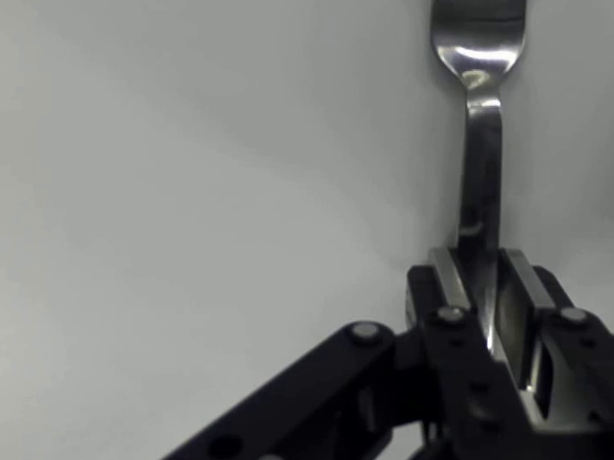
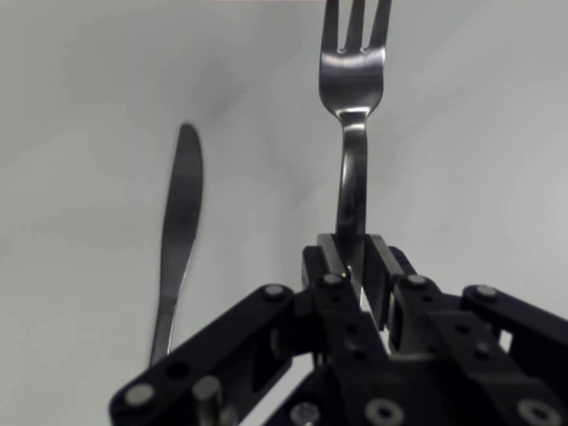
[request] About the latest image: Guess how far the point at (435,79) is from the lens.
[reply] 8.0 inches
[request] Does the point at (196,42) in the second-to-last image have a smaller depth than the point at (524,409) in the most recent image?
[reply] no
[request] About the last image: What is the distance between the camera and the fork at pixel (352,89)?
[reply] 6.5 inches
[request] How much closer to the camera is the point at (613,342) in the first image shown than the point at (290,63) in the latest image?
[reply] 3.3 inches
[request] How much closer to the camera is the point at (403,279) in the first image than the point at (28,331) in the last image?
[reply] 1.5 inches
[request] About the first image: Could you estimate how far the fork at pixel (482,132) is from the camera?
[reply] 6.1 inches
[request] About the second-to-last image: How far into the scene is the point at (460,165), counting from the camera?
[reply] 6.4 inches
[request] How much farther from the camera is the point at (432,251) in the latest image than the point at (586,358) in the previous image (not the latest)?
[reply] 4.4 inches
